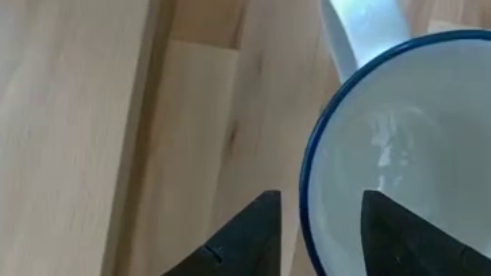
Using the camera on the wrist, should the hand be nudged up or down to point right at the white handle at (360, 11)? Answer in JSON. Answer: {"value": "up"}
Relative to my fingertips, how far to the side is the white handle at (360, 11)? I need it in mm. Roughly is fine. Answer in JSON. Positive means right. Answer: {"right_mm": 10}
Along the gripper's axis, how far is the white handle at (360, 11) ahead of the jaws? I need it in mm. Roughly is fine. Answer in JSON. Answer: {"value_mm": 29}
